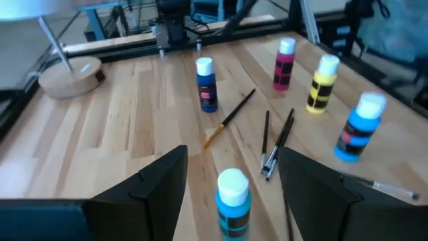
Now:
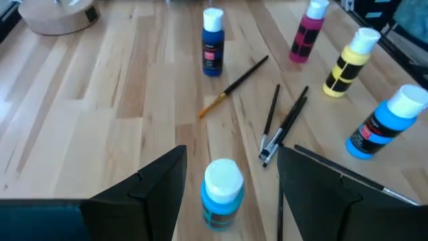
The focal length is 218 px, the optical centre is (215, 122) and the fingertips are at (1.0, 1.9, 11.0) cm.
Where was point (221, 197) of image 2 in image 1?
[232, 199]
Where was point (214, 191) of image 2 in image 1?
[226, 193]
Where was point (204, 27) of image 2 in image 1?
[198, 73]
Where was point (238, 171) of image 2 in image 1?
[243, 176]
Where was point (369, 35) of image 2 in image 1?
[330, 60]
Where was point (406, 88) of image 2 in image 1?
[365, 95]
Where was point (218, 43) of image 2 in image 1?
[211, 84]
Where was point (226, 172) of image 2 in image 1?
[234, 176]
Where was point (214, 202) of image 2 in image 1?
[228, 206]
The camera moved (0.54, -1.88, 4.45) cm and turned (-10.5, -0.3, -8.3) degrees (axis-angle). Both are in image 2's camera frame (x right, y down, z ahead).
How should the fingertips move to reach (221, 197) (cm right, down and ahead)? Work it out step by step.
Same point in image 1: (232, 199)
Lens distortion: small
With the camera's turn undone = (232, 199) rotated by (10.5, 0.3, 8.3) degrees = (224, 158)
Parallax in y = 158 - 197 = -39 px
Pixels from centre = 158 - 122 = 36 px
Depth = (focal length × move down - pixels from centre × move ahead) / parallax = (218 × (-1.88) - 36 × 4.45) / (-39) = (-409.84 - 160.2) / (-39) = -570.04 / (-39) = 14.6 cm
Right of the camera = (x - centre x) × depth / focal length = (221 - 215) × 14.6 / 218 = 0.4 cm
Down from the camera = (y - centre y) × depth / focal length = (197 - 122) × 14.6 / 218 = 5.0 cm
Offset = (right, down, depth) - fingertips = (0.4, 5.0, 14.6) - (1.0, 1.9, 11.0) = (-0.6, 3.1, 3.6) cm
Between the fingers? no
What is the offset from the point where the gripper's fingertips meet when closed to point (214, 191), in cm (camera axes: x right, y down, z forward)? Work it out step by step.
Same point in image 1: (226, 193)
Lens distortion: small
With the camera's turn undone = (226, 193) rotated by (10.5, 0.3, 8.3) degrees = (220, 152)
Parallax in y = 152 - 191 = -39 px
Pixels from centre = 152 - 122 = 30 px
Depth = (focal length × move down - pixels from centre × move ahead) / parallax = (218 × (-1.88) - 30 × 4.45) / (-39) = (-409.84 - 133.5) / (-39) = -543.34 / (-39) = 13.9 cm
Right of the camera = (x - centre x) × depth / focal length = (214 - 215) × 13.9 / 218 = -0.1 cm
Down from the camera = (y - centre y) × depth / focal length = (191 - 122) × 13.9 / 218 = 4.4 cm
Offset = (right, down, depth) - fingertips = (-0.1, 4.4, 13.9) - (1.0, 1.9, 11.0) = (-1.1, 2.5, 2.9) cm
Between the fingers? no
